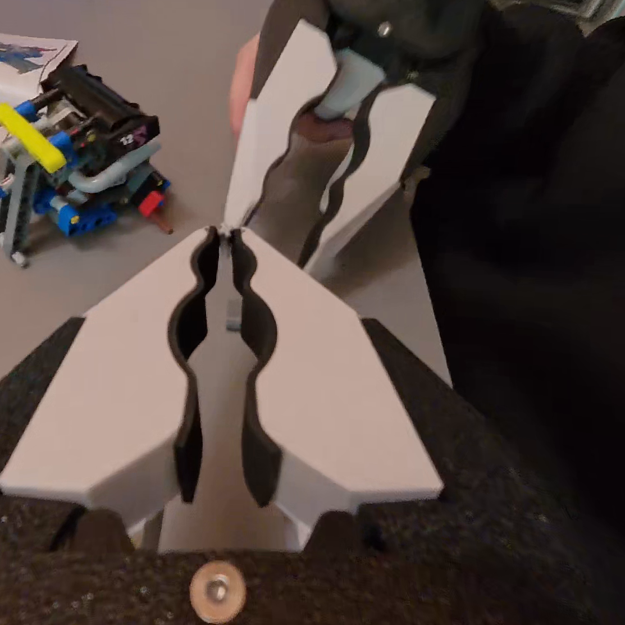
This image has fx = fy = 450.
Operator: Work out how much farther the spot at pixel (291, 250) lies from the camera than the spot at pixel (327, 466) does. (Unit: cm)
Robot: The spot at pixel (291, 250) is farther by 19.1 centimetres.
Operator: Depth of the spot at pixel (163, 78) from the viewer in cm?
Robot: About 34.8 centimetres.
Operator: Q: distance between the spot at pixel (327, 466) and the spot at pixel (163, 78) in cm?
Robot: approx 37.7 centimetres
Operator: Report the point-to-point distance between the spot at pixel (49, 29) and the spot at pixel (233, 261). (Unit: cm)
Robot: They're about 40.6 centimetres apart.
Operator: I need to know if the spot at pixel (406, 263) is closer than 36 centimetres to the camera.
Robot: yes
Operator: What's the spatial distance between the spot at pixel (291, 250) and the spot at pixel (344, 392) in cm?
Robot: I get 18.6 centimetres.
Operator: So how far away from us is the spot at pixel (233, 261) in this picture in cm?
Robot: Looks like 12.2 centimetres.
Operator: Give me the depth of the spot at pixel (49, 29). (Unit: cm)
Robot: Close to 35.7 centimetres.
